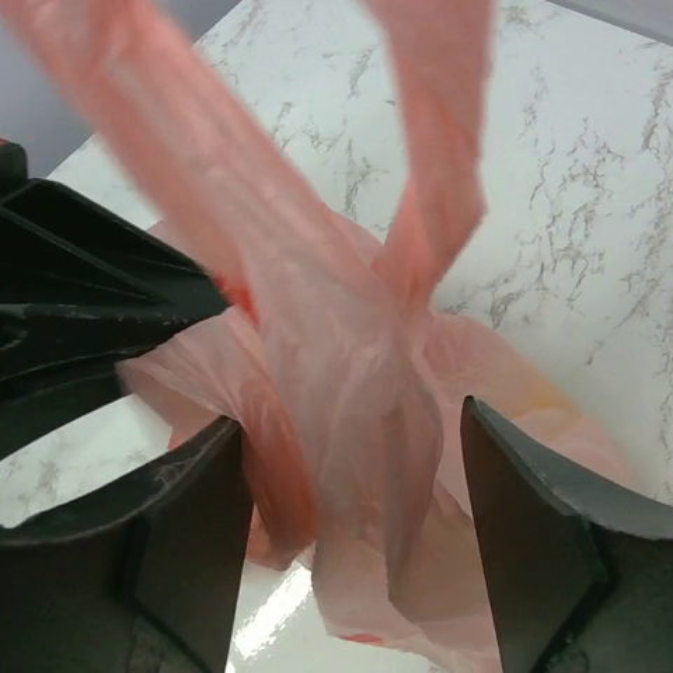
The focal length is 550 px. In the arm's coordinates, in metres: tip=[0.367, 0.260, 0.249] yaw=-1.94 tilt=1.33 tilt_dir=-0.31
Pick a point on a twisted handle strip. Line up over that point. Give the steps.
Twisted handle strip: pixel (344, 422)
Where the gripper would land: (360, 414)
Gap right in the image ≈ 0.003 m
Gap up in the image ≈ -0.010 m
Image right, in the arm's axes = (cos(yaw), sin(yaw)) = (cos(-1.94), sin(-1.94)) = (-0.361, -0.933)
Image up, in the arm's axes = (-sin(yaw), cos(yaw)) = (0.933, -0.361)
Move = gap right × image right + gap up × image up = 0.003 × (-0.361, -0.933) + (-0.010) × (0.933, -0.361) = (-0.010, 0.001) m
New position = tip + move = (0.367, 0.260) + (-0.010, 0.001) = (0.357, 0.261) m
Distance to move = √((-0.010)² + 0.001²) = 0.010 m
Lined up already (within 0.02 m)? 0.010 < 0.02, so yes
